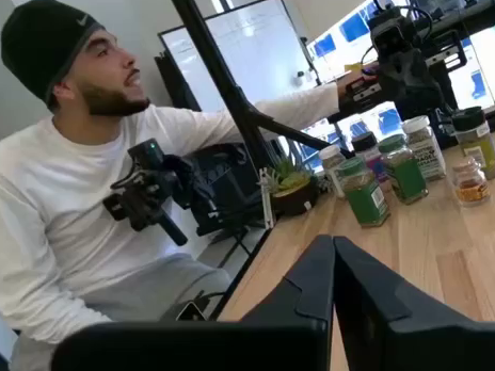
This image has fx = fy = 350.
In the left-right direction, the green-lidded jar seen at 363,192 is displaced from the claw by 8.4 cm to the right.
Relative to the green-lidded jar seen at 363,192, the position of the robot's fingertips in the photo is lower.
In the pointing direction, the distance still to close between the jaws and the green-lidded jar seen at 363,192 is 38.9 cm.
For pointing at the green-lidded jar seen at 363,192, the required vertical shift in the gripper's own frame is down.
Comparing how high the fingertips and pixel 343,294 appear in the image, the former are higher.
